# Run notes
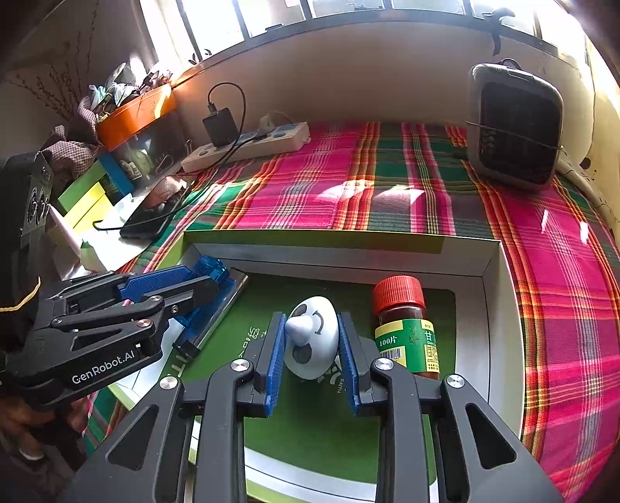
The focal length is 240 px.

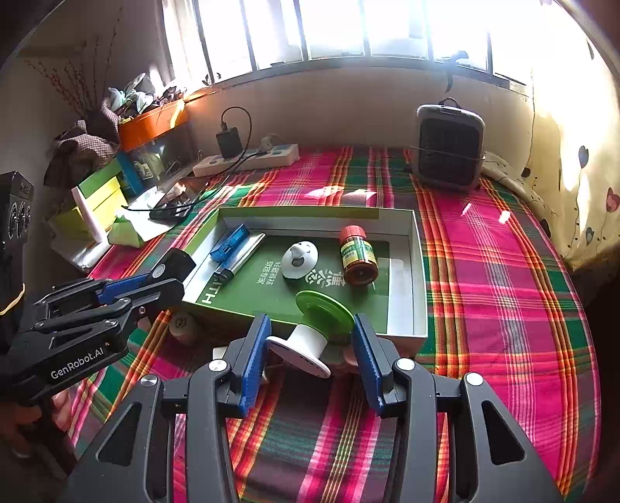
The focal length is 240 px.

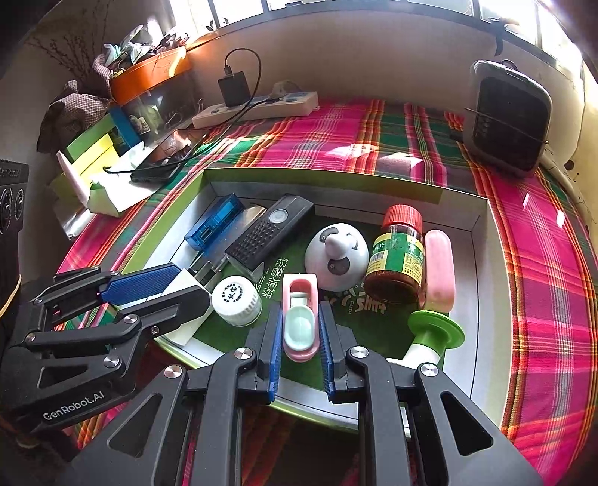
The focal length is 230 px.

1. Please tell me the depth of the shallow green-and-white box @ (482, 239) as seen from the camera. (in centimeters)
12.3cm
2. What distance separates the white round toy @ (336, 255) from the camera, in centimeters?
12.8cm
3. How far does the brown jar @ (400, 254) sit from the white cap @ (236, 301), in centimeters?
9.3cm
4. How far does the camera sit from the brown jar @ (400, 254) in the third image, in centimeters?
11.2cm
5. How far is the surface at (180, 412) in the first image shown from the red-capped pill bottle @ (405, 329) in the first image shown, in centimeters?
9.5cm
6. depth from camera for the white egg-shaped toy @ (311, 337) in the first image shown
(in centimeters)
10.9cm
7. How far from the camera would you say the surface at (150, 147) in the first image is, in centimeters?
43.8cm
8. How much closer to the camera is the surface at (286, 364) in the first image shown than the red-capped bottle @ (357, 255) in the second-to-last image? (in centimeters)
8.2cm
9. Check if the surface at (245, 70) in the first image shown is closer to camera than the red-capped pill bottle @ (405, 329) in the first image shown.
No
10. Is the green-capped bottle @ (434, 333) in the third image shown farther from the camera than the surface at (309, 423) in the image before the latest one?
No
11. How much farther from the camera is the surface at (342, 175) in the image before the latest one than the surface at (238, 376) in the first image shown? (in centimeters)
32.9cm
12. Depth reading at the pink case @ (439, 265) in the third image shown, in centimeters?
11.0cm
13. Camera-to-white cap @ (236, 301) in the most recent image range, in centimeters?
12.5cm
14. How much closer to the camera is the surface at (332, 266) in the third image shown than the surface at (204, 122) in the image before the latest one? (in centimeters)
44.6cm
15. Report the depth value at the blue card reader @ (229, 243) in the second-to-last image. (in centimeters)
26.4cm
